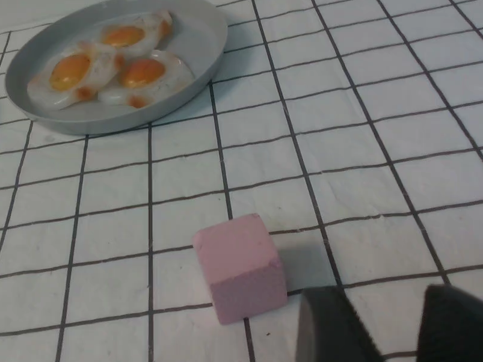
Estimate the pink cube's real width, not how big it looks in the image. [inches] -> Close to 1.4 inches.
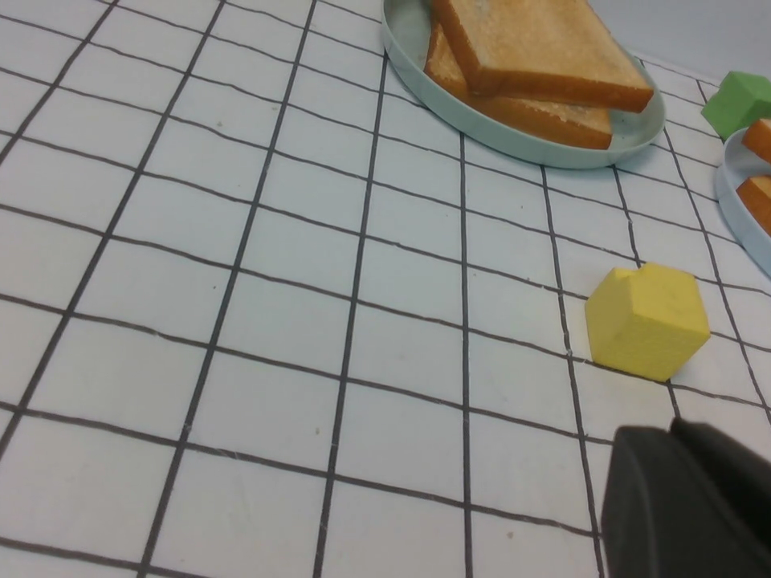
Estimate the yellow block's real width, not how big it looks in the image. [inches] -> Close to 2.1 inches.
